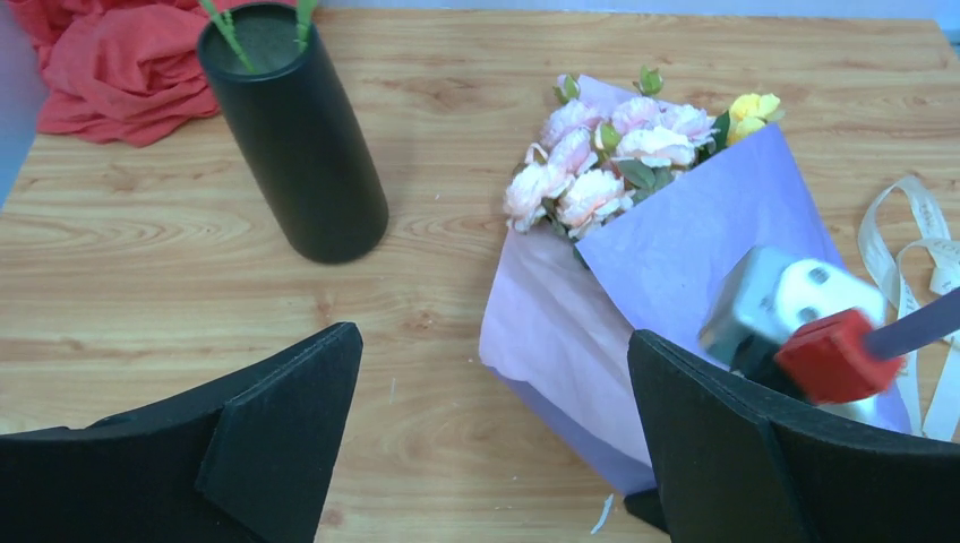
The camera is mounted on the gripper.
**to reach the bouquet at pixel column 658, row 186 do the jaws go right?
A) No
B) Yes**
B

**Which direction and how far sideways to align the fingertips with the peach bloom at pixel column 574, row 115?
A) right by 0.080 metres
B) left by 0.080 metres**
A

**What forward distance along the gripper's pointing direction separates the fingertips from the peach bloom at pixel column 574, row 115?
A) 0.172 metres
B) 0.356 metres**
B

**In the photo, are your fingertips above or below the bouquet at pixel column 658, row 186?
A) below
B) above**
A

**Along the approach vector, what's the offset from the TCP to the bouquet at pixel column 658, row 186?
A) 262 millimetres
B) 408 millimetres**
A

